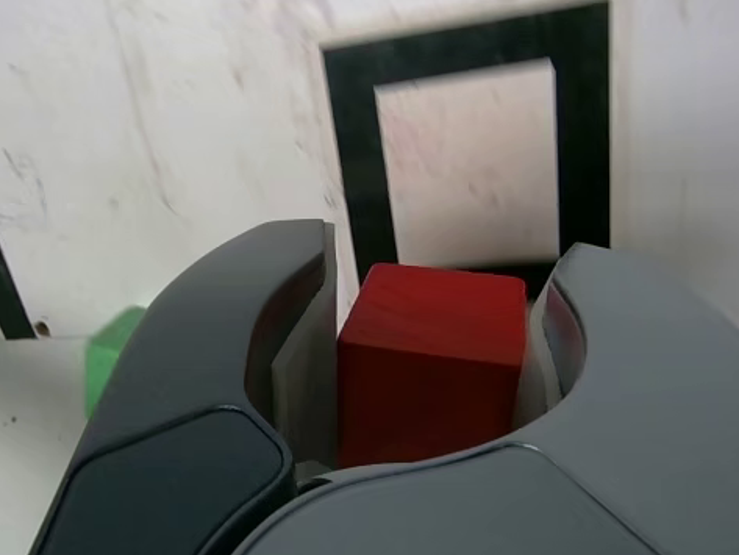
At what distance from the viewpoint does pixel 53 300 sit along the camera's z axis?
28.3cm

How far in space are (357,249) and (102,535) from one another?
0.631 feet

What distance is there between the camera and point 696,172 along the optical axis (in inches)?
8.58

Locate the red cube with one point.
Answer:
[431, 358]

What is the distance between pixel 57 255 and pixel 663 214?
0.254m

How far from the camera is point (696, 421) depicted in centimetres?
7.1

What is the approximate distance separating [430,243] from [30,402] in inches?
9.10

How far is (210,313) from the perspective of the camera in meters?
0.091

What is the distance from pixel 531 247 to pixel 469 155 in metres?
0.042

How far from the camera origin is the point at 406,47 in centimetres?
21.8

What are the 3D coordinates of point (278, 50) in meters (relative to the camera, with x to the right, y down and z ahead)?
(-0.034, -0.083, 0.225)

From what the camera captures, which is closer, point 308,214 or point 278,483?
point 278,483

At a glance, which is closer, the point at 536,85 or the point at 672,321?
the point at 672,321

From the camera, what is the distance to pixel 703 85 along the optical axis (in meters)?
0.208

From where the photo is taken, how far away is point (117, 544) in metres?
0.060

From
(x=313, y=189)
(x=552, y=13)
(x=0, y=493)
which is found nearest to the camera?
(x=552, y=13)

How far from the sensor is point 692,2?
0.658ft

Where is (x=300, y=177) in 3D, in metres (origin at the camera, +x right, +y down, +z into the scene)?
(-0.027, -0.039, 0.241)
